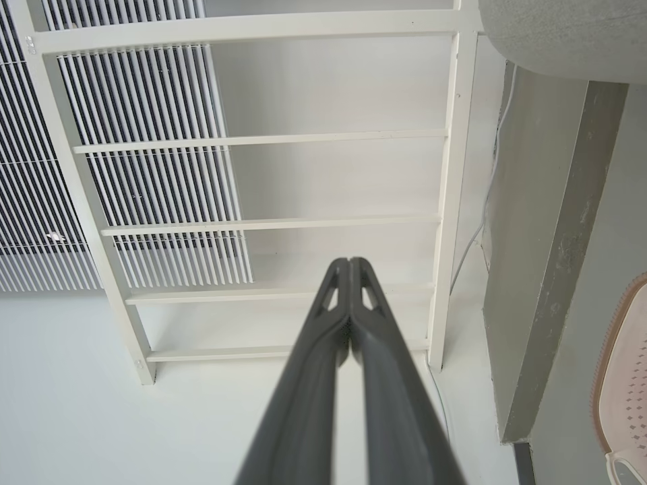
The z-distance from the camera to the surface at (172, 107) is 75.7 centimeters.
distance from the surface at (100, 413) to the laundry basket near (633, 357) is roughly 127.9 centimeters
The surface at (73, 380) and the laundry basket near (633, 357) differ in depth, and the closer of them is the laundry basket near (633, 357).
A straight line from the surface at (200, 320) to the surface at (224, 405) would be 26.4 centimeters long.
The scene depth at the surface at (100, 413) is 99.0 centimeters.
The surface at (4, 296) is at a depth of 114.6 centimeters.
Relative to the camera, the surface at (200, 320) sits at a depth of 104.6 centimeters.
Seen from the camera, the surface at (456, 269) lies at a depth of 106.8 centimeters.
